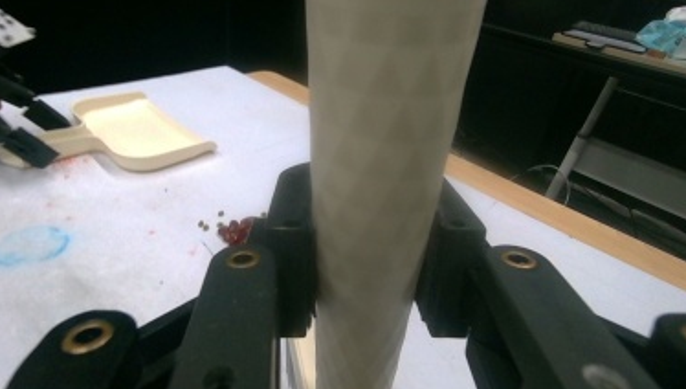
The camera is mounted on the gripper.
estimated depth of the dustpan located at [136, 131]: 46.1cm
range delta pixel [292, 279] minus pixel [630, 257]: -35.6cm
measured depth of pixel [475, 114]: 197.0cm
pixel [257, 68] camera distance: 157.3cm
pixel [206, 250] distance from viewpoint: 32.3cm
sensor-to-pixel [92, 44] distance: 103.2cm
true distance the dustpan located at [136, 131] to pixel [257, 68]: 119.7cm
